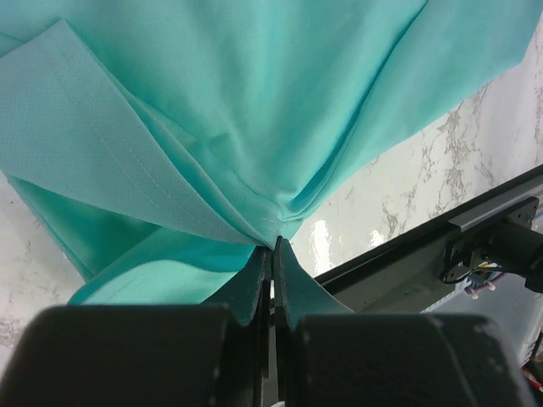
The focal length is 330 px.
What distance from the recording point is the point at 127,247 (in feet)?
0.651

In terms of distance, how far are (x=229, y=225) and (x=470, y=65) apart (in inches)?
9.36

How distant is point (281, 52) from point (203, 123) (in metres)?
0.069

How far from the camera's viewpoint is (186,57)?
187mm

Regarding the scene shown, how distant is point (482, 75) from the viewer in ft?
0.893

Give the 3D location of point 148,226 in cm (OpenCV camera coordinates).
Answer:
(-7.7, 1.3, 19.9)

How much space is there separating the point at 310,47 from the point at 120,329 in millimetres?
225

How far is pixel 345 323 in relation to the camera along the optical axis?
3.3 cm

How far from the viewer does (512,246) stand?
17.05 inches

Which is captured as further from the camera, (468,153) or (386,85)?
(468,153)

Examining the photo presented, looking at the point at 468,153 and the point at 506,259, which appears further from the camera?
the point at 506,259

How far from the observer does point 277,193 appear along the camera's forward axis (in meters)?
0.233

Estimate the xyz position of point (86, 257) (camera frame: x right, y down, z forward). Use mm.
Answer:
(-110, 30, 190)

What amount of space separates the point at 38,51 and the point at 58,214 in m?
0.083

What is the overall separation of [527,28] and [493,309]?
0.505 meters

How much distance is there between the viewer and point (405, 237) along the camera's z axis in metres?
0.384

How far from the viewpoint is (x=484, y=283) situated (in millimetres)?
525

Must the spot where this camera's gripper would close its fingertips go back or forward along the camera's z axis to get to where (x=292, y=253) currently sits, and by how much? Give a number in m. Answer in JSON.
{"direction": "back", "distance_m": 0.026}

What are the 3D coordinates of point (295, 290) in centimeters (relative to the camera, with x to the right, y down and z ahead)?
(0.5, 2.3, 8.8)

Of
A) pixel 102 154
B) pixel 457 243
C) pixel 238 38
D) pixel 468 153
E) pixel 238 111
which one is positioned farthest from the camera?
pixel 457 243

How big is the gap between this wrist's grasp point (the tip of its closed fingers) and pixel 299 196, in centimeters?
10.7

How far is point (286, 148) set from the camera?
231mm

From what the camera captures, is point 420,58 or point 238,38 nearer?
point 238,38

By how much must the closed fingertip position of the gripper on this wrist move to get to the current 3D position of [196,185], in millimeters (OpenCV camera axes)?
(-42, -29, 32)

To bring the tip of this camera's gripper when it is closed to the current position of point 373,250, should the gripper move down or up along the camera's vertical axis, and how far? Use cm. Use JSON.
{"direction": "down", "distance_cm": 3.1}

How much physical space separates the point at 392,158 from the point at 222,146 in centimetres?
17.8

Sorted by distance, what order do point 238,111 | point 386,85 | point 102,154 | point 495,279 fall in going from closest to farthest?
point 102,154
point 238,111
point 386,85
point 495,279
